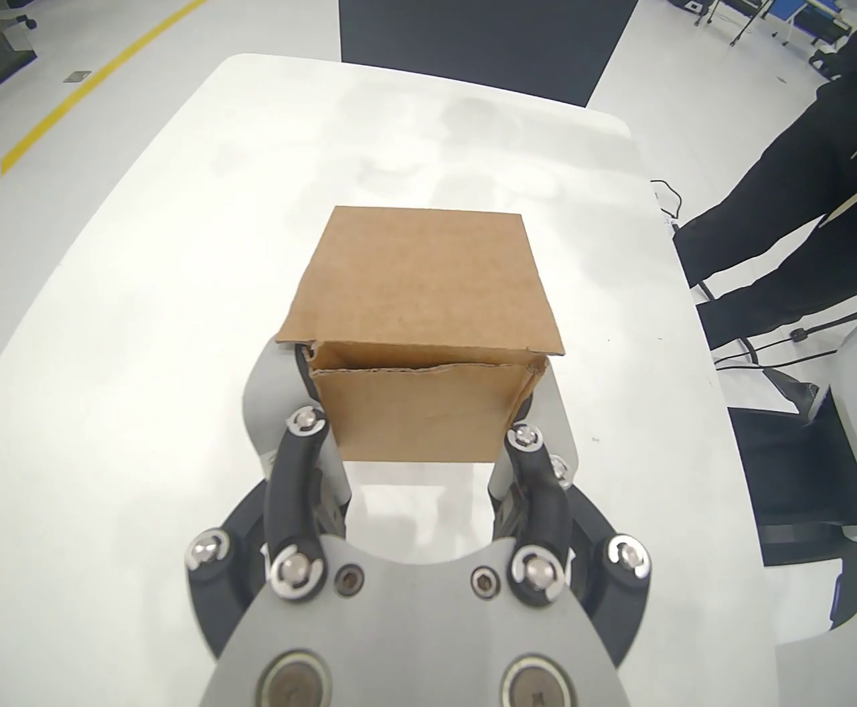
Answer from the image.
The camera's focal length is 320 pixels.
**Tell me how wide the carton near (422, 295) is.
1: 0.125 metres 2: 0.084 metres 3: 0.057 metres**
2

